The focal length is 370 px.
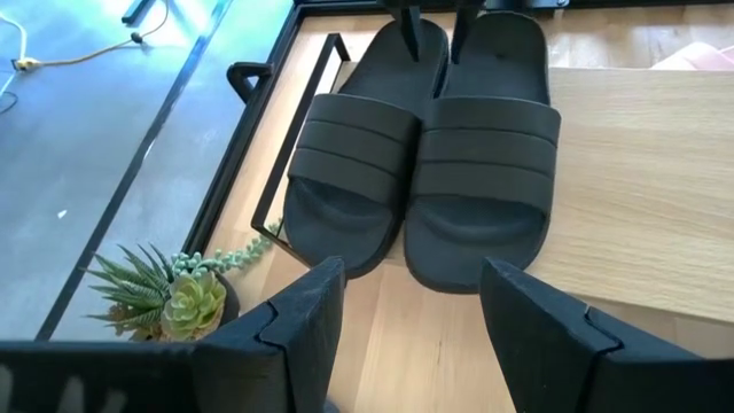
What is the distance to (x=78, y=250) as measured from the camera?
5.513 ft

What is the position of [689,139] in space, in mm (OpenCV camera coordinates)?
(226, -50, 258)

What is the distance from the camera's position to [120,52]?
2281mm

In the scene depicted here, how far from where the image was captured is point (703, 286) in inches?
8.63

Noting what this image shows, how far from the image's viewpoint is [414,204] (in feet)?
0.81

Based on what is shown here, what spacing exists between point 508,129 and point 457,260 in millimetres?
88

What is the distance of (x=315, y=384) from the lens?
3.08 inches

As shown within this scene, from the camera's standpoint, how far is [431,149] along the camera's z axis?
0.772ft

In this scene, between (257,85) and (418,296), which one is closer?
(418,296)

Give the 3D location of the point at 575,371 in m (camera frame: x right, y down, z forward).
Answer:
(0.034, 0.026, 0.060)

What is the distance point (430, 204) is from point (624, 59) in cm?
40.8

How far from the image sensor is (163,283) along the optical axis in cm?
36.9

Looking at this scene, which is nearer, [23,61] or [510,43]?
[510,43]

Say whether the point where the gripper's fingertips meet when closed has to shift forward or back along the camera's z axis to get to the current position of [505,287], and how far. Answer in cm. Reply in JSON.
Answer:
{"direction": "back", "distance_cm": 2.4}

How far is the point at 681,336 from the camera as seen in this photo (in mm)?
325

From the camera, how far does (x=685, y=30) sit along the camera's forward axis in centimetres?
46.5

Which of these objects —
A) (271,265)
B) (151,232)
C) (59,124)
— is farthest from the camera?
(59,124)

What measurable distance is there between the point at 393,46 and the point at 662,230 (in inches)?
9.65

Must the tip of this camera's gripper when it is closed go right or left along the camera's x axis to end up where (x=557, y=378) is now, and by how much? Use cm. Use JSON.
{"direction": "right", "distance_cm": 2.3}

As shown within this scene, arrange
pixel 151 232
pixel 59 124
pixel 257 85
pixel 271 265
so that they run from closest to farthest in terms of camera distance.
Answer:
1. pixel 271 265
2. pixel 257 85
3. pixel 151 232
4. pixel 59 124

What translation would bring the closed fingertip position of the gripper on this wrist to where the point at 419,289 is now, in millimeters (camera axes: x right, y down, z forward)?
(42, 66, 287)

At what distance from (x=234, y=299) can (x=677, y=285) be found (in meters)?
0.38

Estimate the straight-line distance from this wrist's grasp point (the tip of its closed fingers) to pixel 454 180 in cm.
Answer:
12.9

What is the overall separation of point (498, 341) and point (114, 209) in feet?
6.83

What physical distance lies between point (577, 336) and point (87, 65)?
3.01 meters

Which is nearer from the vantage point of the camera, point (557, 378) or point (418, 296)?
point (557, 378)

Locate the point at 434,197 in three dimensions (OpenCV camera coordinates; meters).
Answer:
(0.041, -0.008, 0.240)
